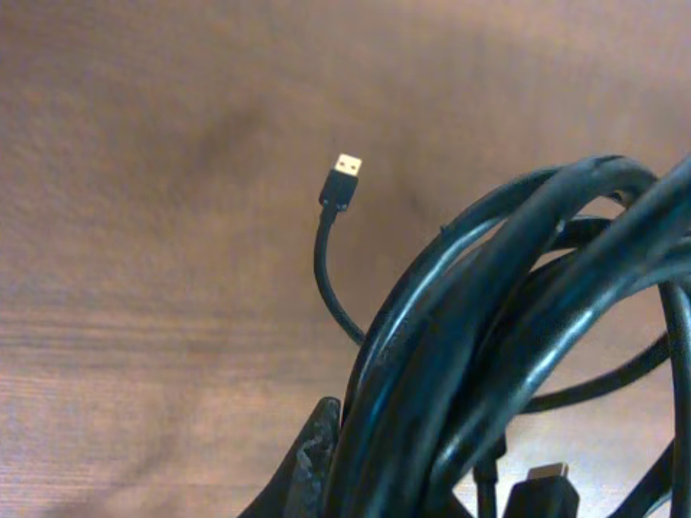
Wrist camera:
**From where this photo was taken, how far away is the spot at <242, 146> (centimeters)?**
The spot at <242, 146> appears at a camera distance of 30.0 centimeters.

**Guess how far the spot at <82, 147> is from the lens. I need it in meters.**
Looking through the camera, the spot at <82, 147> is about 0.279 meters away.

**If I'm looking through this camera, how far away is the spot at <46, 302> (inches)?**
In camera coordinates, the spot at <46, 302> has a depth of 10.4 inches.

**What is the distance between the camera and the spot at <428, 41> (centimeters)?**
From the lens, the spot at <428, 41> is about 33.9 centimeters away.

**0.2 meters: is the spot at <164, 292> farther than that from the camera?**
Yes.

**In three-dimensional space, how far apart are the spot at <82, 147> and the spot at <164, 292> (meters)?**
The spot at <82, 147> and the spot at <164, 292> sit about 0.097 meters from each other.

